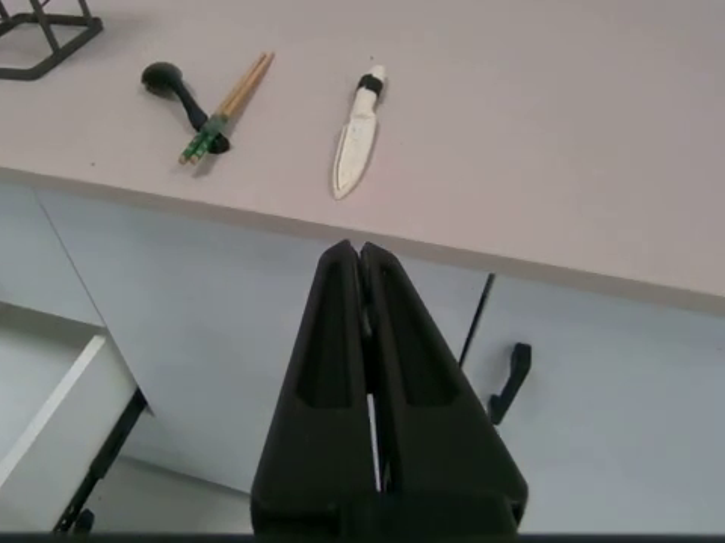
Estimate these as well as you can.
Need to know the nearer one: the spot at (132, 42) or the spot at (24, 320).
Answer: The spot at (132, 42).
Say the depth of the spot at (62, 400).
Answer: Approximately 54 centimeters.
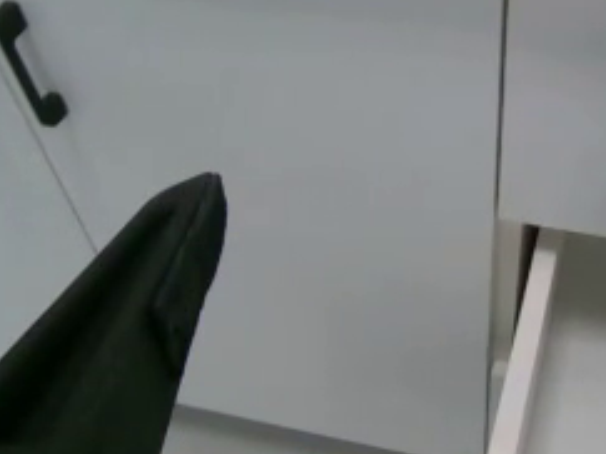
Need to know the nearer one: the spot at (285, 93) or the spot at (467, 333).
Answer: The spot at (285, 93).
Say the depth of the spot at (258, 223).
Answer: Approximately 71 centimeters.
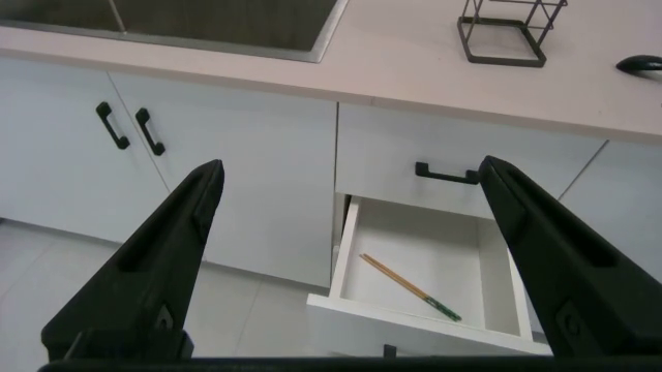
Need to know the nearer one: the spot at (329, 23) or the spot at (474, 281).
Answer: The spot at (329, 23).
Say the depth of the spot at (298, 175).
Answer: Approximately 64 centimeters.
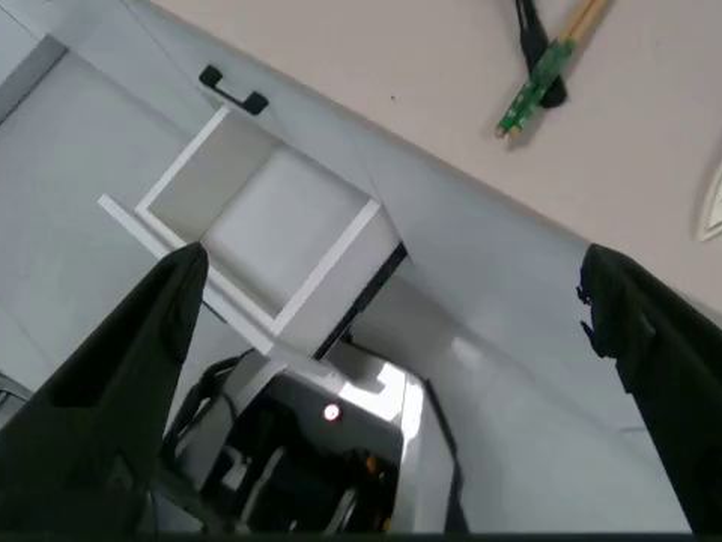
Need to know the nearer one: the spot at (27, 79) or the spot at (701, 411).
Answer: The spot at (701, 411).
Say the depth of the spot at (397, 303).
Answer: Approximately 109 centimeters.
